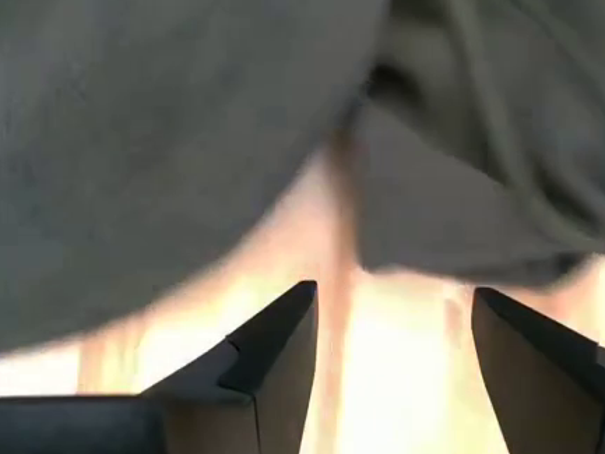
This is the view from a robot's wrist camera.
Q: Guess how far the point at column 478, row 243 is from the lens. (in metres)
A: Roughly 0.185 metres.
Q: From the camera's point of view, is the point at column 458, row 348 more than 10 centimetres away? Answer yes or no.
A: Yes.
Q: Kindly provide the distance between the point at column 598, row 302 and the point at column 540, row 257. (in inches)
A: Estimated: 2.0 inches.
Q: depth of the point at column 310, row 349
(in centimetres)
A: 9.3 centimetres.
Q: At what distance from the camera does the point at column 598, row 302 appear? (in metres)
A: About 0.208 metres from the camera.
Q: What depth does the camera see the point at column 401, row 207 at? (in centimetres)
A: Close to 18.6 centimetres.
